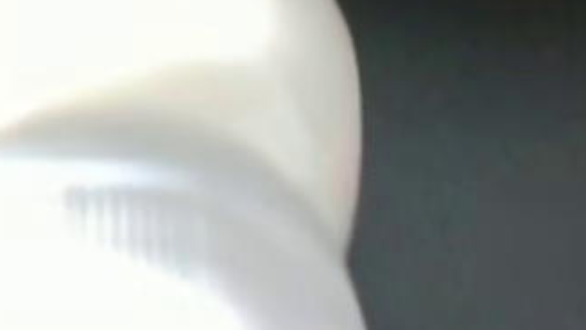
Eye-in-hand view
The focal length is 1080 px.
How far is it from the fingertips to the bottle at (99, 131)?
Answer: 1.5 inches.
